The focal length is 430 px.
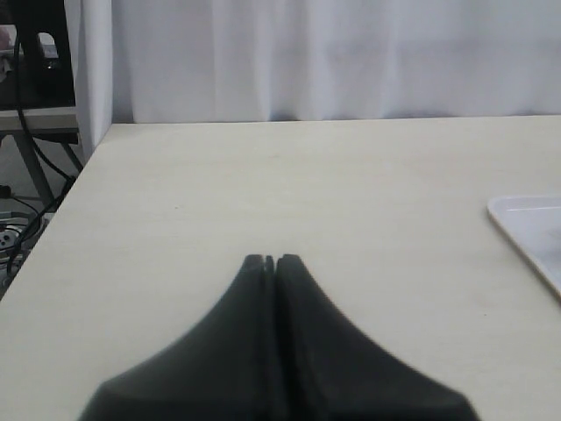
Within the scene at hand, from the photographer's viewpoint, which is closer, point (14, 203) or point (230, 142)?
point (230, 142)

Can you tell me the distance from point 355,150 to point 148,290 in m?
0.35

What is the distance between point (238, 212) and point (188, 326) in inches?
6.38

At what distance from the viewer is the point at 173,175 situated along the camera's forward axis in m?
0.56

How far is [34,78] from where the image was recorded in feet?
2.44

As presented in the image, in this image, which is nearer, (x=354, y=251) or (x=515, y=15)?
(x=354, y=251)

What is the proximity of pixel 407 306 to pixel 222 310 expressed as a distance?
0.33 m

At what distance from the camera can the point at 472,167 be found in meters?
0.57

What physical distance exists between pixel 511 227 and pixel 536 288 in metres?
0.09

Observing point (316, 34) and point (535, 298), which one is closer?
point (535, 298)

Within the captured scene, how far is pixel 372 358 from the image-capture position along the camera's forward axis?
0.07m

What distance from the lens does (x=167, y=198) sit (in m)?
0.51

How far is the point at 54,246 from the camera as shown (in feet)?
1.45

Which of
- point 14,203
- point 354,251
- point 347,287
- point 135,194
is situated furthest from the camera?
point 14,203

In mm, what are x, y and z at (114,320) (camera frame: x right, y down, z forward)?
(-137, 108, 361)

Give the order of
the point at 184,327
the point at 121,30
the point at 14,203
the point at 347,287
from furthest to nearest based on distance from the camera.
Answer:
1. the point at 14,203
2. the point at 121,30
3. the point at 347,287
4. the point at 184,327

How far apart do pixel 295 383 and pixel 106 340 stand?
32.6 centimetres

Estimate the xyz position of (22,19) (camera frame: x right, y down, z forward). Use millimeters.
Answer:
(-405, -270, 688)

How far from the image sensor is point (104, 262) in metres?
0.42

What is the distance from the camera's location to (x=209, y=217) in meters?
0.48

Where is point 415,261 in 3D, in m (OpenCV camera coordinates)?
(0.134, 0.069, 0.423)

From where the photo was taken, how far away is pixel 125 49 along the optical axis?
629mm

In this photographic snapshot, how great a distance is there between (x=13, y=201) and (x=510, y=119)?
5.902 ft
